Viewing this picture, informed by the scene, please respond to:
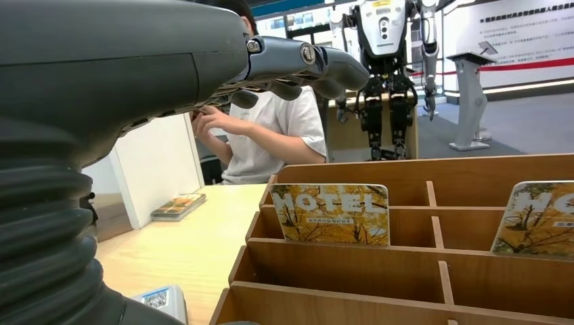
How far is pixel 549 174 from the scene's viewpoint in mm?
148

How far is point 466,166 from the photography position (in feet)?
0.53

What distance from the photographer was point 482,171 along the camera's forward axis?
0.518ft

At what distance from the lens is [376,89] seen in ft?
5.43

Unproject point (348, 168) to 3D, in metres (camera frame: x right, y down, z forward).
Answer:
(0.038, 0.003, 0.181)

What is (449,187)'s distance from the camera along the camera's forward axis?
165 millimetres

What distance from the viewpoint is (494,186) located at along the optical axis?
15.8 cm

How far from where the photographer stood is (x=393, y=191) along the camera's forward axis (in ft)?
0.58

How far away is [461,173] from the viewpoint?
0.16 meters

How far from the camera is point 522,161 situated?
15.1 centimetres
